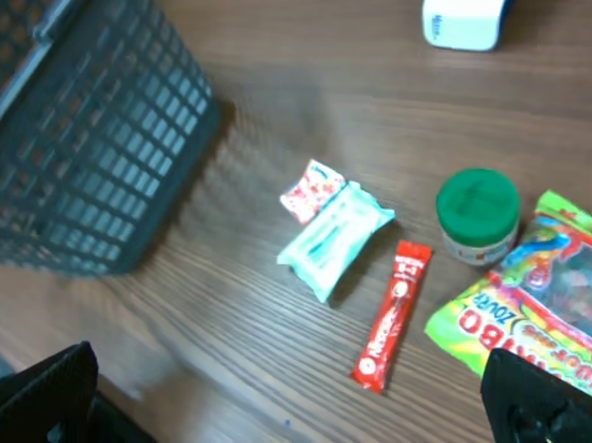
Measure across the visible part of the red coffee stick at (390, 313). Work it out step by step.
Real size: about 15.6 cm
Endpoints: (365, 387), (416, 243)
Size in the image = sqrt((416 - 365)^2 + (387 - 243)^2) = 153 px
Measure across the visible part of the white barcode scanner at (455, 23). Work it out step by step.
Real size: about 8.8 cm
Endpoints: (423, 23), (502, 23)
Size in the image = 502 - 423 = 79 px
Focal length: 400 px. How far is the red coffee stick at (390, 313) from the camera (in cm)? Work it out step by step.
Depth = focal length * real size / size in the image = 400 * 15.6 / 153 = 40.8 cm
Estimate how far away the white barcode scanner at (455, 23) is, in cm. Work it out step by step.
Depth = focal length * real size / size in the image = 400 * 8.8 / 79 = 44.6 cm
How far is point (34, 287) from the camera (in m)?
0.681
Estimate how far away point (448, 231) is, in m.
0.351
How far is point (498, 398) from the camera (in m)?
0.088
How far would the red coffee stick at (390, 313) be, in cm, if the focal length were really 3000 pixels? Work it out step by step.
Depth = focal length * real size / size in the image = 3000 * 15.6 / 153 = 305.9 cm
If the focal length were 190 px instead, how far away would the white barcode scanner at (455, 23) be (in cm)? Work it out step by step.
Depth = focal length * real size / size in the image = 190 * 8.8 / 79 = 21.2 cm
